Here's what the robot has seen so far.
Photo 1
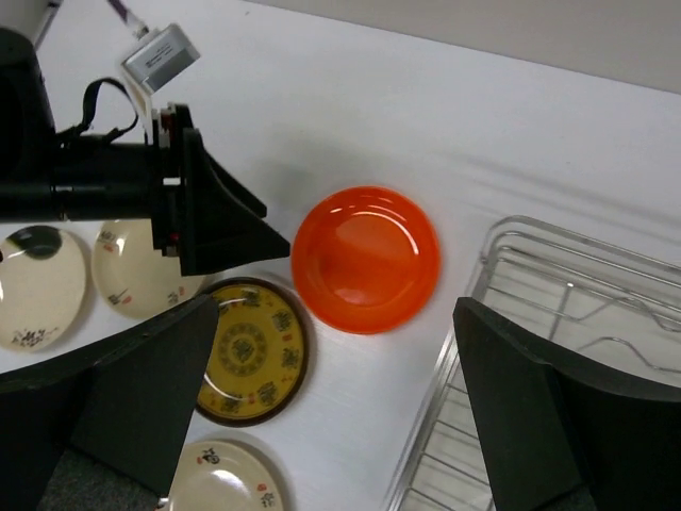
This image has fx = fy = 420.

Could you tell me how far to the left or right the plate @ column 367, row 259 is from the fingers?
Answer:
1 inch to the right
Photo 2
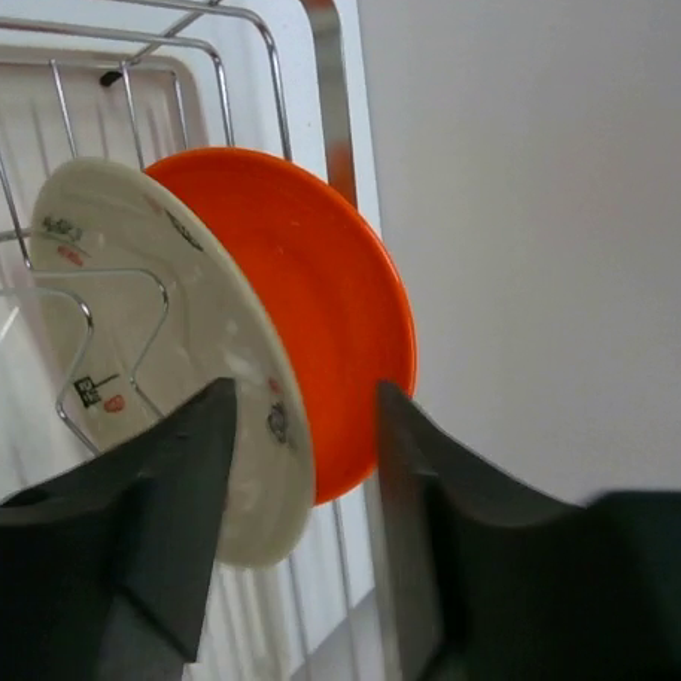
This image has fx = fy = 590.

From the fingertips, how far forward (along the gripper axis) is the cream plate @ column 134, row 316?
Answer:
2 inches
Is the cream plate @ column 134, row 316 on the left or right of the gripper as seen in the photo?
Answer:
left
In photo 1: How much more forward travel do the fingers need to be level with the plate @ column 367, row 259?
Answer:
8 inches
